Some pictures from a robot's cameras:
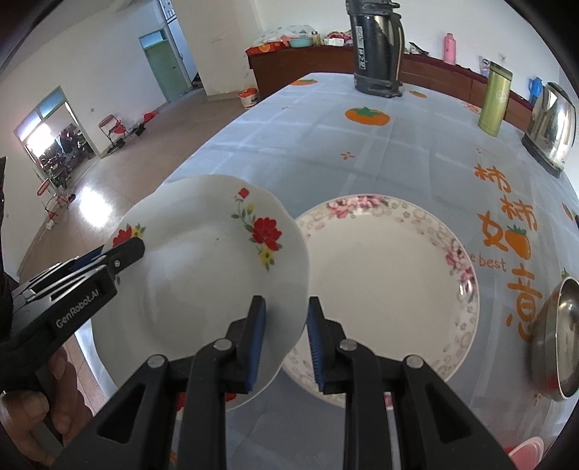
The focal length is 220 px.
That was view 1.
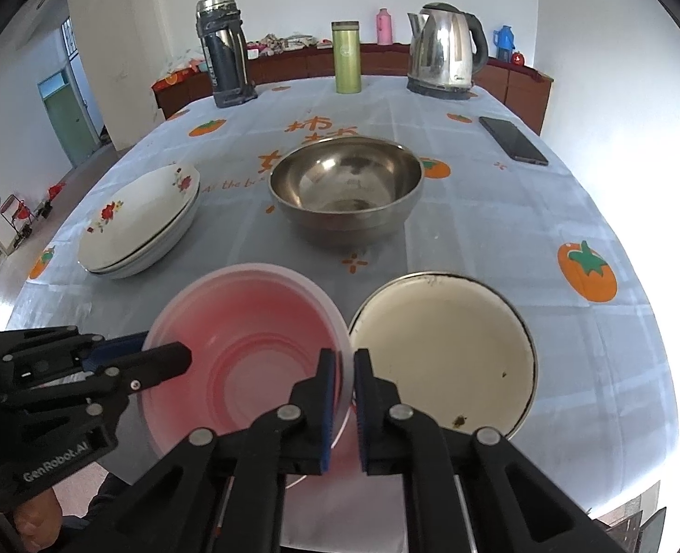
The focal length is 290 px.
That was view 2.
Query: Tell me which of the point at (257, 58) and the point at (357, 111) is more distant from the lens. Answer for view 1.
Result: Looks like the point at (257, 58).
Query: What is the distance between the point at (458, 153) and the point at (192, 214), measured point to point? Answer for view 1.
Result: I get 40.1 cm.
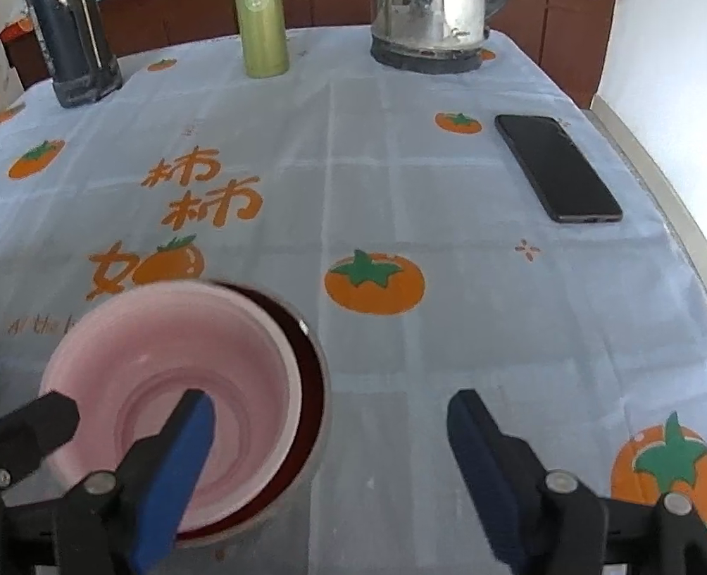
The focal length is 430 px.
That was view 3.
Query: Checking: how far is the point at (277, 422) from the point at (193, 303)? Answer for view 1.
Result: Estimated: 11.5 cm.
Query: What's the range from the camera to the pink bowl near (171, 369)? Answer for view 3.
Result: Around 20.8 cm.
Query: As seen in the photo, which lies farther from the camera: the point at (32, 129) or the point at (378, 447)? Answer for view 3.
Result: That's the point at (32, 129).
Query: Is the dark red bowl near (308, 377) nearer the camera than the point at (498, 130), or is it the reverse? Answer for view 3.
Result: It's the dark red bowl near (308, 377).
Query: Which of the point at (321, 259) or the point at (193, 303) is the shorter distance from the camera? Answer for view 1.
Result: Should be the point at (193, 303).
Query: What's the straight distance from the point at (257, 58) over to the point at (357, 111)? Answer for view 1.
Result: Somewhere around 246.2 cm.
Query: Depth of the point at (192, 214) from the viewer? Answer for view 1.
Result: Estimated at 17.2 cm.
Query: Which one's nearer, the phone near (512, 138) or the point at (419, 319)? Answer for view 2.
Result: The point at (419, 319).
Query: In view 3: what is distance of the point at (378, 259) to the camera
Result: 29.2 cm or so.
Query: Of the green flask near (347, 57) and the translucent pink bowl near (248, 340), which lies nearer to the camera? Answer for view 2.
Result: That's the translucent pink bowl.
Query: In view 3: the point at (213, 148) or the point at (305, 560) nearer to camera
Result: The point at (305, 560) is nearer.
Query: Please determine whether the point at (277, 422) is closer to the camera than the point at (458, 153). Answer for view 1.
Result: yes
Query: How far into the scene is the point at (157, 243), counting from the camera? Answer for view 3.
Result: Approximately 30.9 cm.
